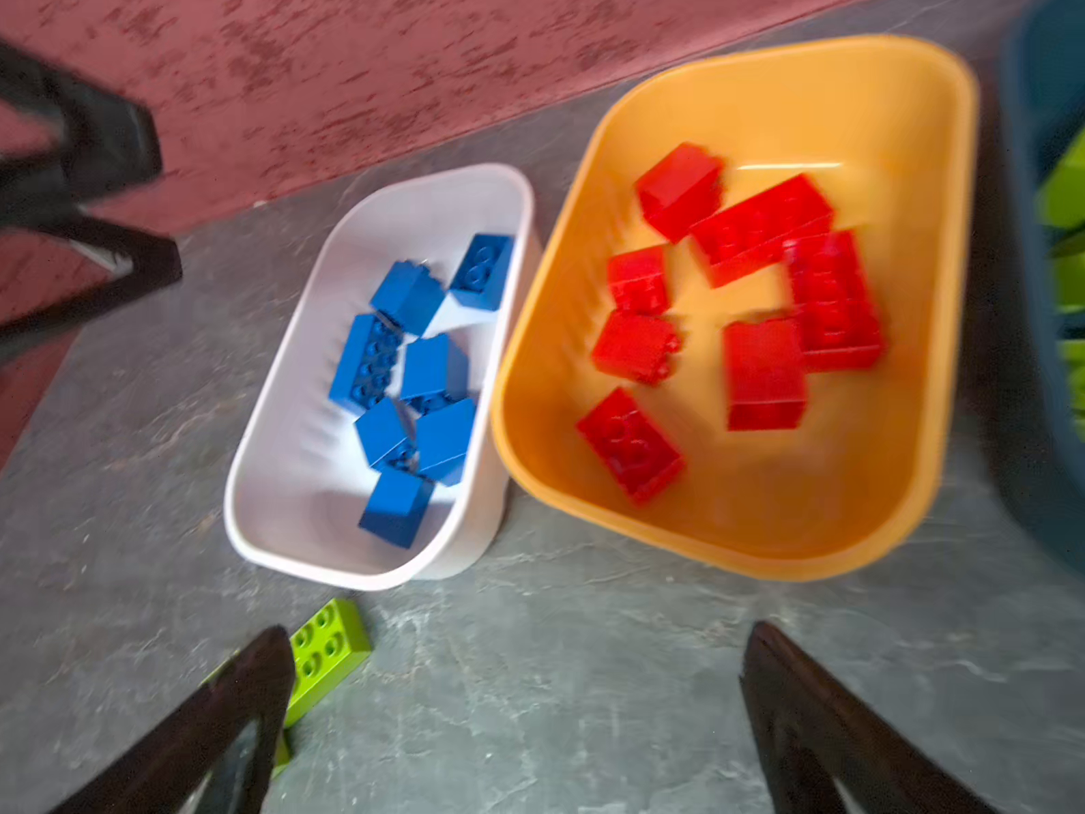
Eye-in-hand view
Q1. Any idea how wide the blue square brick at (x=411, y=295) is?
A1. 4.2cm

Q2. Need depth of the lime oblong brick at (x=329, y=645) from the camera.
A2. 25.1cm

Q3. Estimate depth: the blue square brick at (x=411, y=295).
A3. 32.6cm

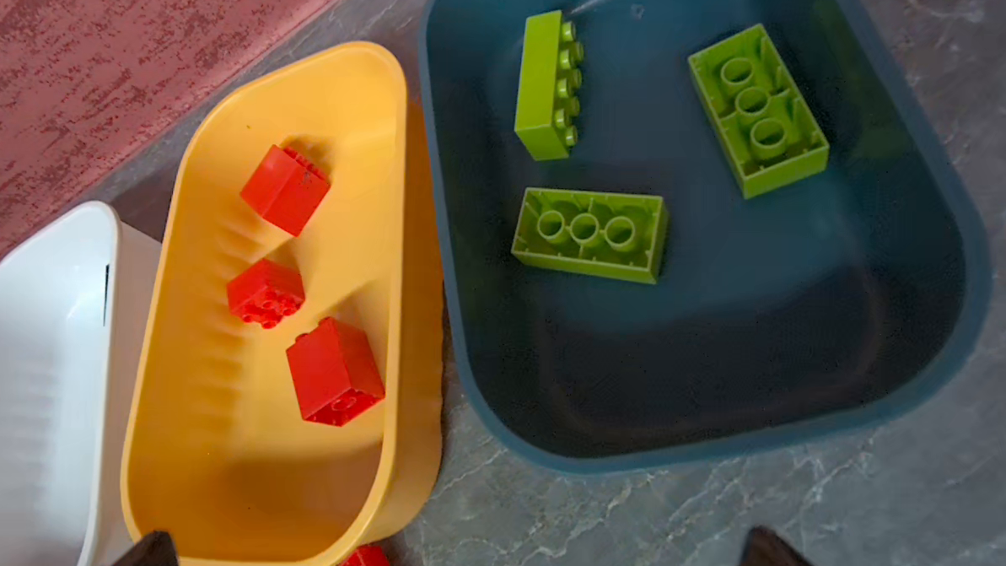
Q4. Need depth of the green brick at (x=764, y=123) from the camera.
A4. 23.3cm

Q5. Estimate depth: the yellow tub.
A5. 31.4cm

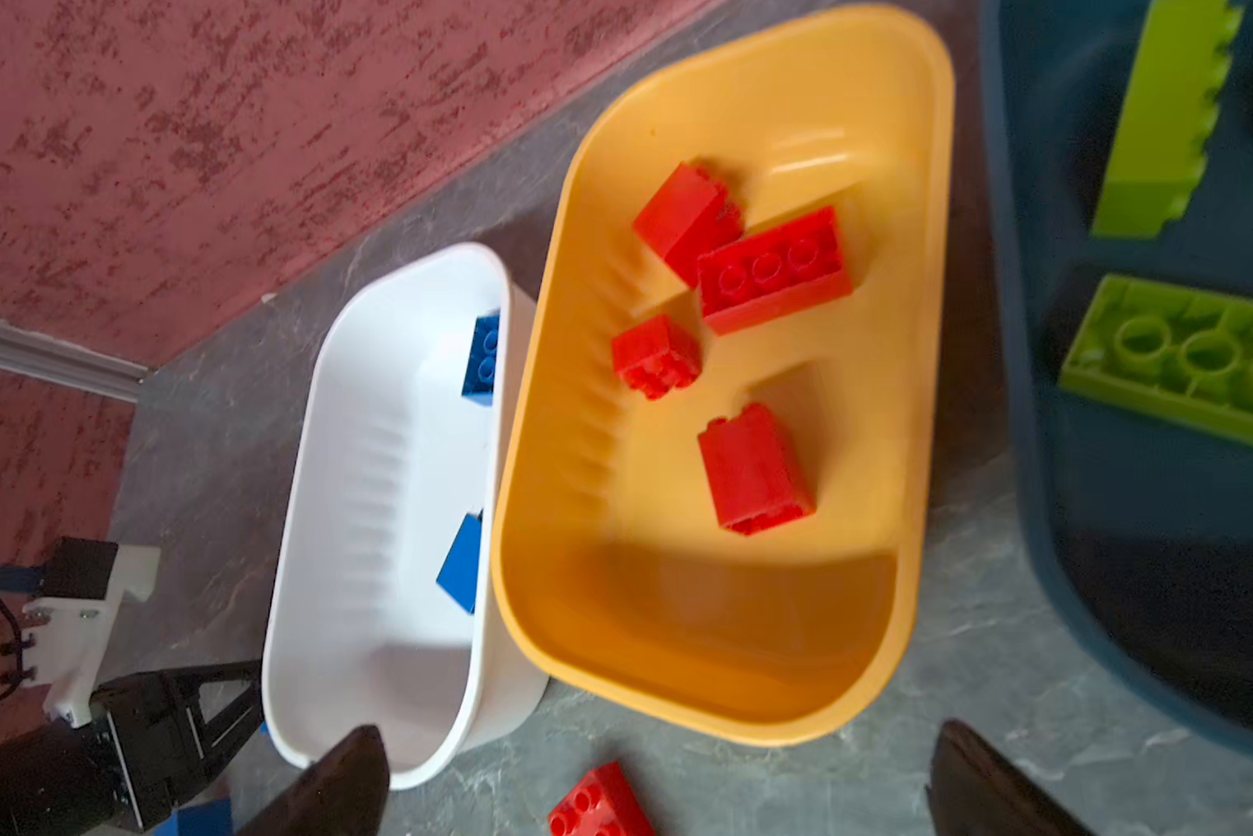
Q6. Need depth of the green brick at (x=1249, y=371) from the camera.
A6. 15.8cm

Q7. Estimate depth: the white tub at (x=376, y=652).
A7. 34.3cm

